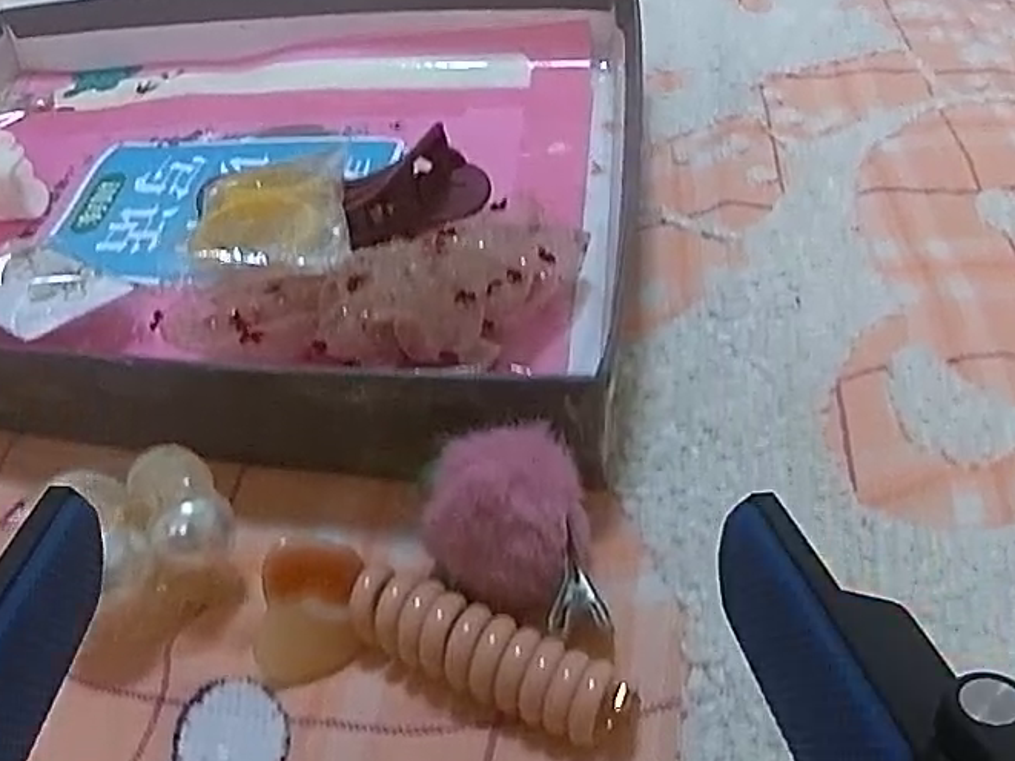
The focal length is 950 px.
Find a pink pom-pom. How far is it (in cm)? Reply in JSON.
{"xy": [502, 504], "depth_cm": 18.2}
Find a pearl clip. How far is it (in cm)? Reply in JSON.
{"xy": [158, 527], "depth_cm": 19.1}
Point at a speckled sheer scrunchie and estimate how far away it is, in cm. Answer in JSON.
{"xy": [406, 296], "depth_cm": 21.7}
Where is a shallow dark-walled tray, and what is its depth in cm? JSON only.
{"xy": [174, 398], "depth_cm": 22.4}
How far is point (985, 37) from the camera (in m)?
0.361
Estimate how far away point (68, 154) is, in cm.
37.6
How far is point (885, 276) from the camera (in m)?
0.254
